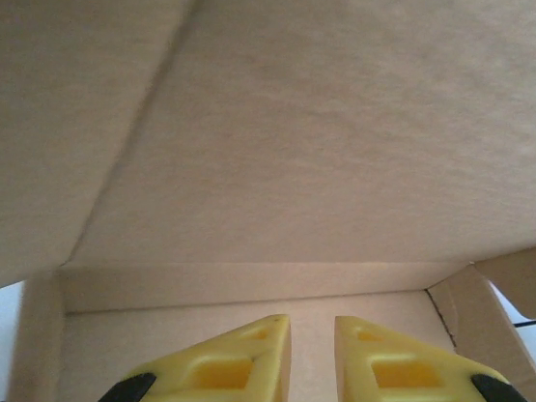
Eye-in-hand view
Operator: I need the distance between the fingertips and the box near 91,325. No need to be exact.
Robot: 0.14 m.
